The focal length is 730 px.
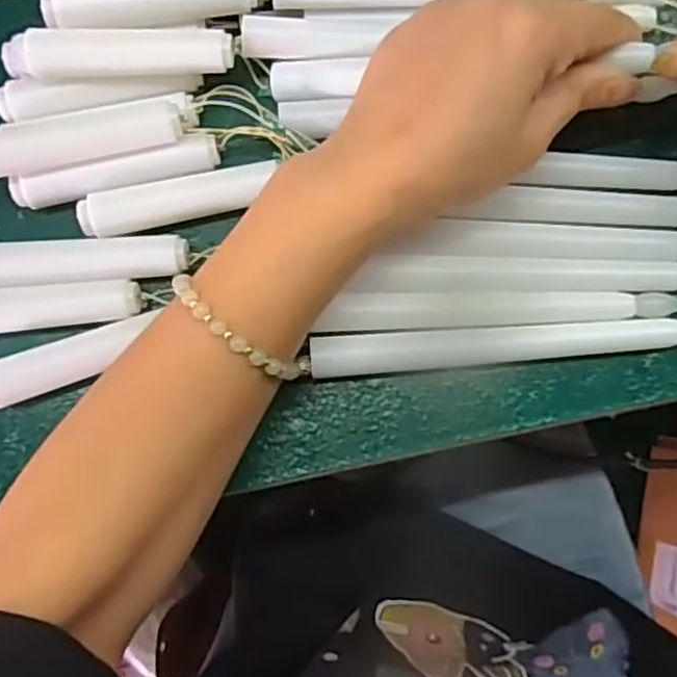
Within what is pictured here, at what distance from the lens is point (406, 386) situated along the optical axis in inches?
12.16

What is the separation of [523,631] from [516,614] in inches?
0.47

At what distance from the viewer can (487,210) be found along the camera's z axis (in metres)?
0.302

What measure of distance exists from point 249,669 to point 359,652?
129mm

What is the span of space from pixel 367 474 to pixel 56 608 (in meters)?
0.309

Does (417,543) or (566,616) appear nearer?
(566,616)

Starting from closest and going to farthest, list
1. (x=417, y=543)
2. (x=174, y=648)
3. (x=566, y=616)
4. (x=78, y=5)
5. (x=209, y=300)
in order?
(x=209, y=300) < (x=78, y=5) < (x=566, y=616) < (x=417, y=543) < (x=174, y=648)

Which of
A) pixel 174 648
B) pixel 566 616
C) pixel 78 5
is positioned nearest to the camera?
pixel 78 5

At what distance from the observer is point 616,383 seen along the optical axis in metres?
0.306

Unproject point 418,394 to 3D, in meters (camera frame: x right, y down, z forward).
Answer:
(0.034, 0.023, 0.309)

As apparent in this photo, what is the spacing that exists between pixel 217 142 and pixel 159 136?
0.025 m

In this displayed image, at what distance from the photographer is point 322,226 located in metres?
0.245

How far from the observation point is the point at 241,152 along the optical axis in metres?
0.319

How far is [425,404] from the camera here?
0.308 metres

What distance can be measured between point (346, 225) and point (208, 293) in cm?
5.4

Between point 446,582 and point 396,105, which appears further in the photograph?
point 446,582

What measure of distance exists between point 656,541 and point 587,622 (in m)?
0.622

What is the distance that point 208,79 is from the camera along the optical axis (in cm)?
32.1

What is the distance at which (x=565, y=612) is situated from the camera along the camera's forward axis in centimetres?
44.7

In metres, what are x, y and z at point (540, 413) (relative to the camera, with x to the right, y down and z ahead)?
(0.083, 0.031, 0.306)

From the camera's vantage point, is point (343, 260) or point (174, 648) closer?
point (343, 260)

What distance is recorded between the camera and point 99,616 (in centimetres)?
25.1

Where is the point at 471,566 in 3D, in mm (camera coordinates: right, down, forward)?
(86, 147, 480)
